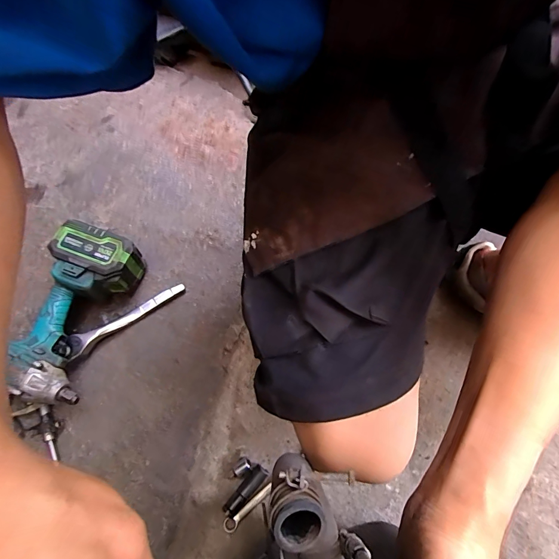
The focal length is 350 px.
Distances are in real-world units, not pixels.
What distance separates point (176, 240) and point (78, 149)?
1.052ft

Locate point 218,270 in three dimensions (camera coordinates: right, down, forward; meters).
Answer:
(-0.110, -0.016, 0.634)

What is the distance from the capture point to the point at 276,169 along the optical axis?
0.34 m

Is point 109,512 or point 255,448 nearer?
point 109,512

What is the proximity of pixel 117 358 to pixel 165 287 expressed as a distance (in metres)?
0.14

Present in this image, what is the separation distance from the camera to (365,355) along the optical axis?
0.937ft

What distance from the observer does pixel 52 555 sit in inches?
4.72

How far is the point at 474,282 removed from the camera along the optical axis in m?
0.54

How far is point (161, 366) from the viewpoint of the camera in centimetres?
57.8

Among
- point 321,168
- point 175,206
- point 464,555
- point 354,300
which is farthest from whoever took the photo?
point 175,206

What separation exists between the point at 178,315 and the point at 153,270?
9.6 cm

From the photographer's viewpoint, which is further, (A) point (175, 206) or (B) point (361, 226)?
(A) point (175, 206)

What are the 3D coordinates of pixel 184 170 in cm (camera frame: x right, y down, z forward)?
(-18.8, -21.5, 70.0)

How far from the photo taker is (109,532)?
137mm

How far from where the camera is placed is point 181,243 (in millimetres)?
649

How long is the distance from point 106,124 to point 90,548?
2.691 feet

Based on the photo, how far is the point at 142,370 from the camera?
1.895 ft

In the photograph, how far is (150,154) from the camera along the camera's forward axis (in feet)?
2.36

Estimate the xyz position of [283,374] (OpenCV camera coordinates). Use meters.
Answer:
(0.003, 0.080, 0.295)

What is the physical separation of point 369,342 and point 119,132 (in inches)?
28.38

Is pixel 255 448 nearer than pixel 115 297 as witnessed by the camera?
Yes

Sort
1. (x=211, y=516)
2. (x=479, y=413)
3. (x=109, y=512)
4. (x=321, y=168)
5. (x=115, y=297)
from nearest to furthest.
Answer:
(x=109, y=512), (x=479, y=413), (x=321, y=168), (x=211, y=516), (x=115, y=297)

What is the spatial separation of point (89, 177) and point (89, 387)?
0.42m
